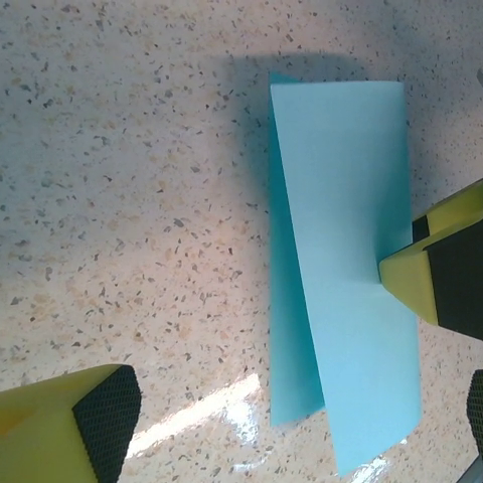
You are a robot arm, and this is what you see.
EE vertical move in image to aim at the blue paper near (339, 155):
Up.
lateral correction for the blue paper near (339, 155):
Right by 17mm.
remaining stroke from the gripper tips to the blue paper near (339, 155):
126mm.
